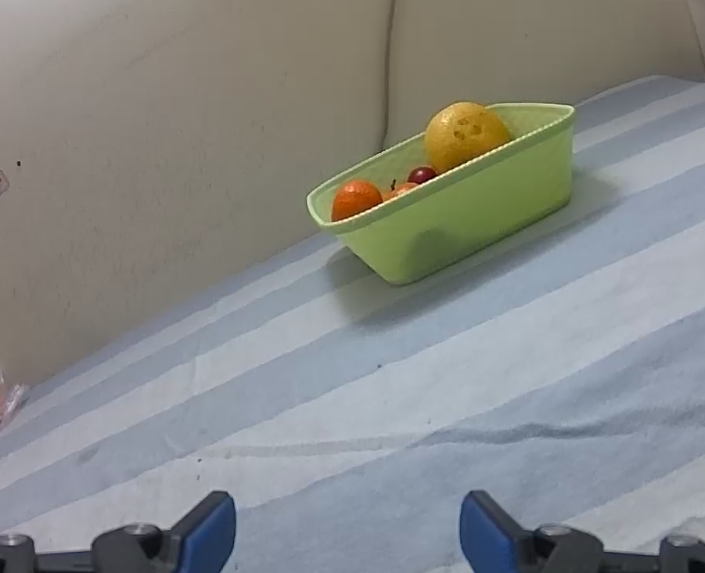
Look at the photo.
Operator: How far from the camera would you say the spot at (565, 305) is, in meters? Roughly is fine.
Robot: It's about 0.25 meters away.
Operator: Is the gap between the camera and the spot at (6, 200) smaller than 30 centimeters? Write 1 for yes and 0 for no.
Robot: 0
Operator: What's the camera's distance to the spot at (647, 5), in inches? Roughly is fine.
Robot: I'd say 20 inches.
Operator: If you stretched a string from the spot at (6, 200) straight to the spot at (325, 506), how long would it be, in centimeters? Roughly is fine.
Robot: About 51 centimeters apart.
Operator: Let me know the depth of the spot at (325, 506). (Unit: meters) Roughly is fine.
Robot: Approximately 0.21 meters.
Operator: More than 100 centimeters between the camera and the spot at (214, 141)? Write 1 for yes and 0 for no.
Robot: 0
